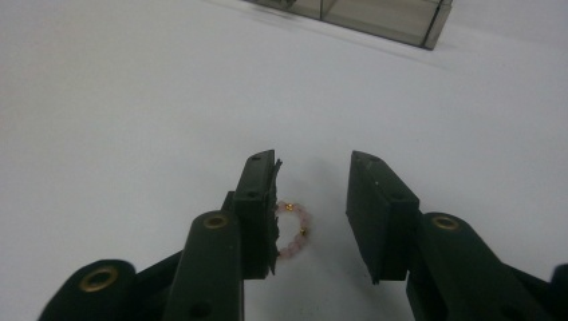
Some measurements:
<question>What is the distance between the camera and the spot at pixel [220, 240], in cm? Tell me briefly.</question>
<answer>The estimated depth of the spot at pixel [220, 240] from the camera is 6.6 cm.</answer>
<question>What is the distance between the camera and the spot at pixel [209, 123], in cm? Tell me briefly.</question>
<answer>The estimated depth of the spot at pixel [209, 123] from the camera is 17.2 cm.</answer>
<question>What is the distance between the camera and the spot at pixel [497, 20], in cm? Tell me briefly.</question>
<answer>The estimated depth of the spot at pixel [497, 20] from the camera is 20.1 cm.</answer>
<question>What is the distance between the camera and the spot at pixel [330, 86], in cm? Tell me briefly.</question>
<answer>The estimated depth of the spot at pixel [330, 86] from the camera is 18.1 cm.</answer>
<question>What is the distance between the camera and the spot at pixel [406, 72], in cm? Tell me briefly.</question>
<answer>The estimated depth of the spot at pixel [406, 72] from the camera is 18.3 cm.</answer>
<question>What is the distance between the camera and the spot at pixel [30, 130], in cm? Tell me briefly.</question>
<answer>The estimated depth of the spot at pixel [30, 130] from the camera is 17.7 cm.</answer>
